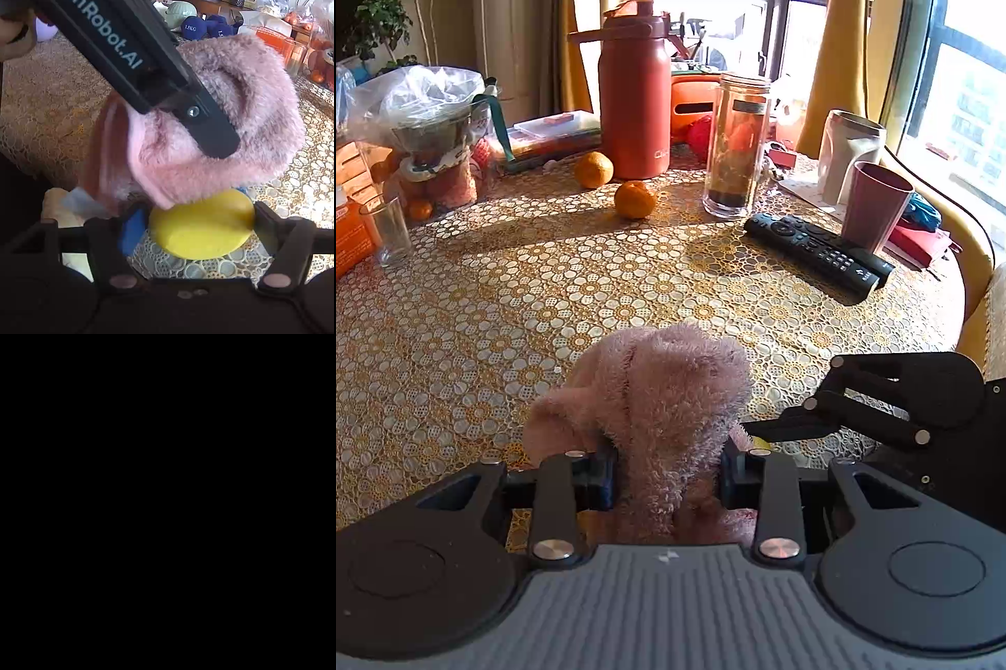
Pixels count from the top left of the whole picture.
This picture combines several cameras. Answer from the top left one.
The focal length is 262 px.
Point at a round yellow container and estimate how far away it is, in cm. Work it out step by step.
Position in the image: (202, 231)
Edge pixels: (152, 241), (254, 216)
Apparent size = √((254 − 152)² + (241 − 216)²) = 105 px
Actual size ≈ 5.1 cm
Depth = focal length × actual size / apparent size = 262 × 5.1 / 105 = 12.7 cm
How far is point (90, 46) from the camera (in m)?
0.065
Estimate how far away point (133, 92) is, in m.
0.077
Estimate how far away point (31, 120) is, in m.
0.246
